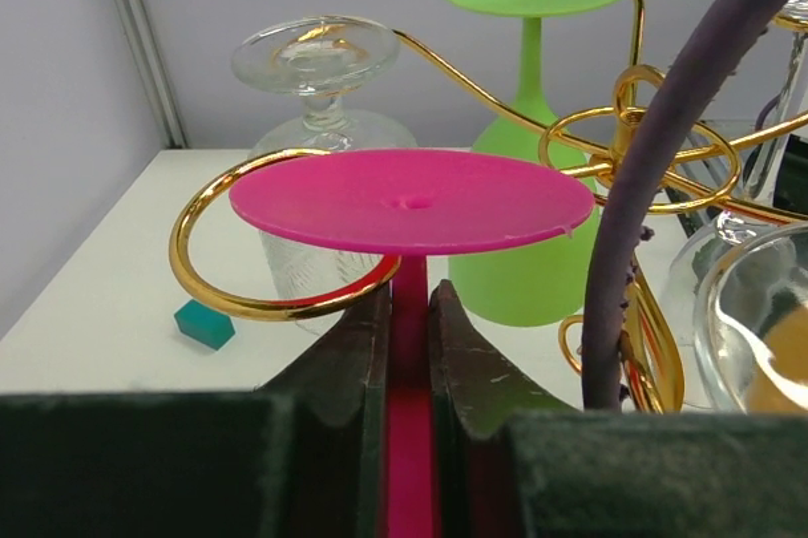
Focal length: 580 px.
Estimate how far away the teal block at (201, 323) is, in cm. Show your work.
True span: about 5.9 cm
Edge pixels: (175, 312), (231, 337)
Span in the image = sqrt((231 - 175)^2 + (337 - 312)^2) = 61 px
Distance from the camera = focal length * true span / span in the image = 580 * 5.9 / 61 = 56.1 cm
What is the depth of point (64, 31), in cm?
67.9
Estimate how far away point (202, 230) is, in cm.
69.2
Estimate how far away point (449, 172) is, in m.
0.138
